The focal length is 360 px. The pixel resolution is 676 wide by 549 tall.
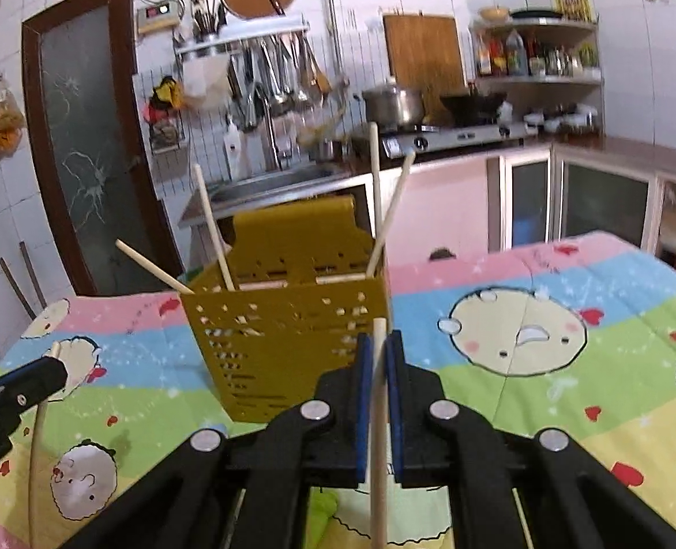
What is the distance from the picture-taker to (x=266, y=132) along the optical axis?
4.837ft

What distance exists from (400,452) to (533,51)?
7.011ft

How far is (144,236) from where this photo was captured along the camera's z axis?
1543 mm

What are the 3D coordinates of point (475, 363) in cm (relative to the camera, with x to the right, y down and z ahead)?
(12.5, 8.4, 30.5)

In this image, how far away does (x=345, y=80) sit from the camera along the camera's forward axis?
1.43 meters

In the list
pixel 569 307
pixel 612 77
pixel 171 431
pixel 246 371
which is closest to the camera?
pixel 246 371

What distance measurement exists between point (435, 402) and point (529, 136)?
1.77 m

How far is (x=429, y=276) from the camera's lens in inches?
17.47

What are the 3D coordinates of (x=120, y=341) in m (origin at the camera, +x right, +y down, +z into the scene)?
(-0.316, 0.101, 0.439)

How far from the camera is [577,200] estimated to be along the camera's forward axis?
1286 millimetres

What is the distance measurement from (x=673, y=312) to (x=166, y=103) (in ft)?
5.08

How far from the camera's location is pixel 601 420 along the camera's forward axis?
0.20 meters

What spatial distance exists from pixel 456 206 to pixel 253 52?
1093mm

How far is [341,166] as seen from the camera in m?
1.33

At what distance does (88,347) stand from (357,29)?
1.69 meters

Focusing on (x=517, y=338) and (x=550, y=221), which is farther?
(x=550, y=221)

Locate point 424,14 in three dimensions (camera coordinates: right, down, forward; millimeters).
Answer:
(417, -1351, 1451)

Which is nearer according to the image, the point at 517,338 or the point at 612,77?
the point at 517,338

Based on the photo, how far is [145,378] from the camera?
360mm

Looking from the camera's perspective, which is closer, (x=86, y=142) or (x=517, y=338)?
(x=517, y=338)

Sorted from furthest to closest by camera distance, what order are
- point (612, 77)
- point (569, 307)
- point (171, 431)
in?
point (612, 77)
point (569, 307)
point (171, 431)

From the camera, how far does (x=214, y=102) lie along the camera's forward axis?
129.7 centimetres

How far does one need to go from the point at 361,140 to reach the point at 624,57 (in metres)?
1.50
